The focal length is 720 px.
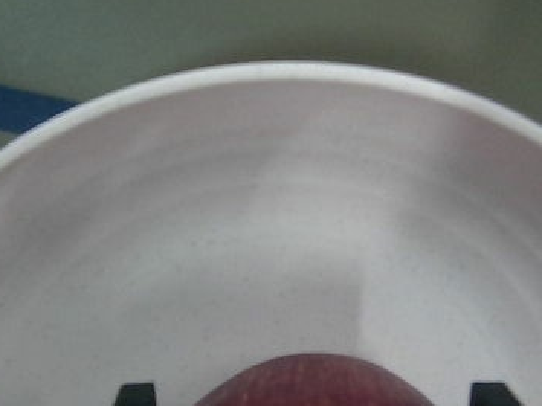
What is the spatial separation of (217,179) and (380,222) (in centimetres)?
3.8

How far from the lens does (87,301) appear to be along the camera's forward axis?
0.534 ft

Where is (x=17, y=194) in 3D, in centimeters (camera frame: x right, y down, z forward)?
(-5.0, -0.2, 13.9)

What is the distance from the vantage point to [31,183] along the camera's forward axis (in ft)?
0.455

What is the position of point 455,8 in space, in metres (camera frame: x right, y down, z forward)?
(0.039, -0.041, 0.155)

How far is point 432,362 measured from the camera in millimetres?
170

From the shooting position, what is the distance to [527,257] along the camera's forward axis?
15.5 centimetres

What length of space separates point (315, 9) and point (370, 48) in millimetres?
14

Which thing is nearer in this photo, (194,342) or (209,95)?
(209,95)

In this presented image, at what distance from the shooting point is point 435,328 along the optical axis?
0.168m

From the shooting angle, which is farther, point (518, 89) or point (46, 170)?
point (518, 89)

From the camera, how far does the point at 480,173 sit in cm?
14.4

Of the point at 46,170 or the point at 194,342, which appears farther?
the point at 194,342

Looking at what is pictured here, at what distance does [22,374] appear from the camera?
16.6cm

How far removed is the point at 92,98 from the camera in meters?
0.158

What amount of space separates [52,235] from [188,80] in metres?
0.049

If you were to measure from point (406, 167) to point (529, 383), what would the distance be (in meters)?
0.065

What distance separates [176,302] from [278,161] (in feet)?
0.139

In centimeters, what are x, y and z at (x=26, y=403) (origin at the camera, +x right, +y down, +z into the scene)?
(-5.9, 4.8, 16.8)

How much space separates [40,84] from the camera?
0.157 meters

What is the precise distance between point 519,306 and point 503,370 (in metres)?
0.018
